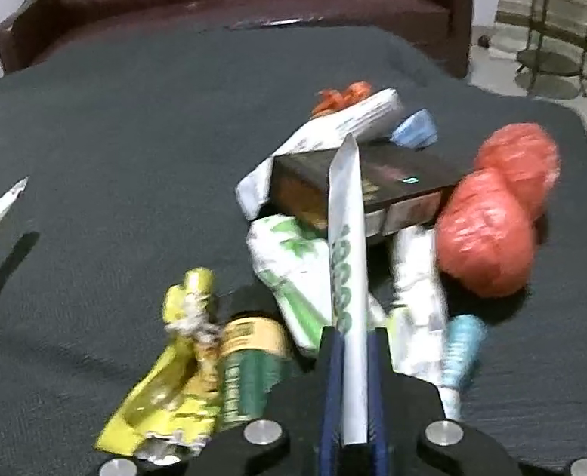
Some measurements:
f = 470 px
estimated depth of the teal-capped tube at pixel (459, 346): 13.9 centimetres
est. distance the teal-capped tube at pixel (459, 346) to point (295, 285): 6.0 centimetres
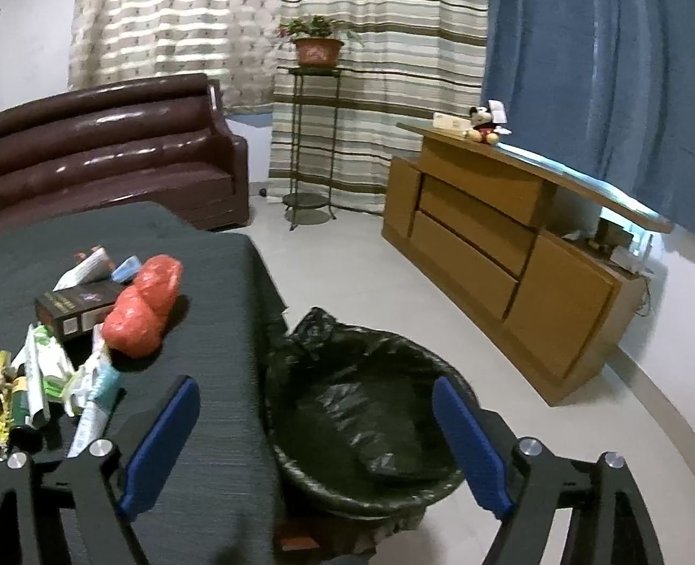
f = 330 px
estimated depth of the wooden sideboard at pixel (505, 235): 97.8 centimetres
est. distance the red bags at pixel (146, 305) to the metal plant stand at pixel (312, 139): 186.2 centimetres
